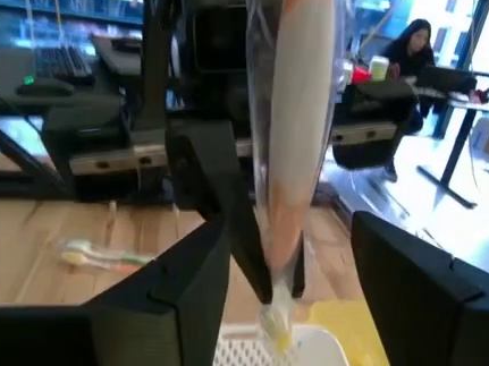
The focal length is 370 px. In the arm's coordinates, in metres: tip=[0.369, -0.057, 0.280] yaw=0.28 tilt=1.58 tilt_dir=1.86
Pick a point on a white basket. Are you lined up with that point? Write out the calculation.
White basket: at (236, 338)
Going straight down, the gripper lands at: (298, 223)
Offset right in the image ≈ -0.006 m
Offset up in the image ≈ 0.160 m (as if seen from straight overhead; perspective puts the point's pixel below the landing spot)
Image right, in the arm's axes = (cos(yaw), sin(yaw)) = (cos(0.28), sin(0.28)) = (0.961, 0.276)
Image up, in the arm's axes = (-sin(yaw), cos(yaw)) = (-0.276, 0.961)
Move = offset right · image right + offset up · image up = -0.006 · (0.961, 0.276) + 0.160 · (-0.276, 0.961) = (-0.050, 0.152) m
Target = tip + move = (0.369, -0.057) + (-0.050, 0.152) = (0.319, 0.095) m
Distance to move = √((-0.050)² + 0.152²) = 0.160 m
Lined up (within 0.02 m)? 0.160 ≥ 0.02, so no
